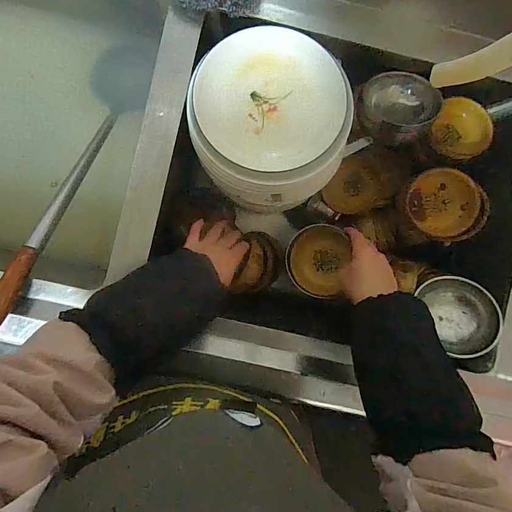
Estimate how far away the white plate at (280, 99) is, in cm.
48.0
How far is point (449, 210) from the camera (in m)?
0.518
